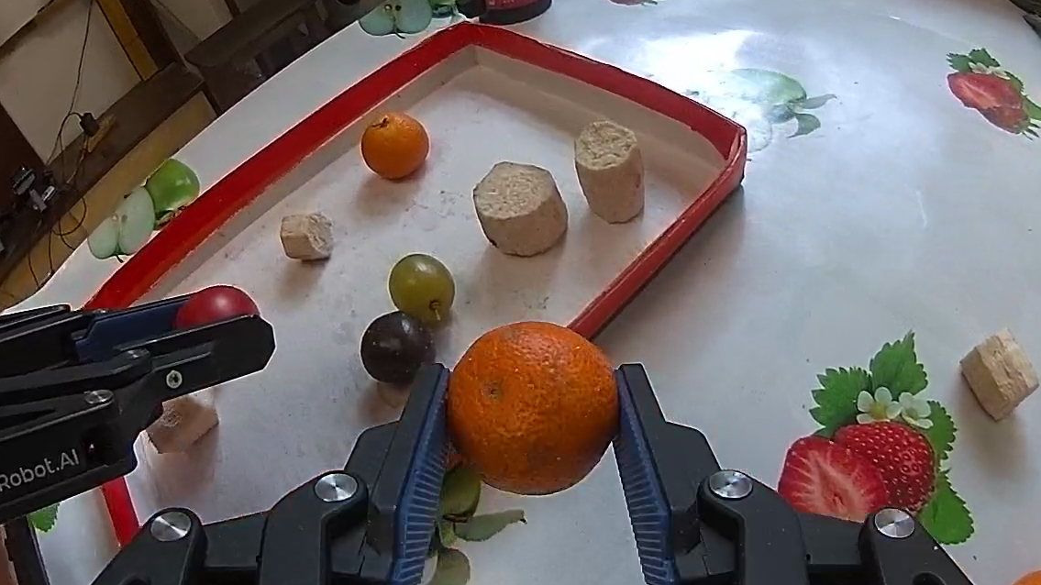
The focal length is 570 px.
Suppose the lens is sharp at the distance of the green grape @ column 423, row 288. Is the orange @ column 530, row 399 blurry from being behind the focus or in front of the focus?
in front of the focus
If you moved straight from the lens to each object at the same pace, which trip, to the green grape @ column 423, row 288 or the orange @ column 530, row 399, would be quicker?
the orange
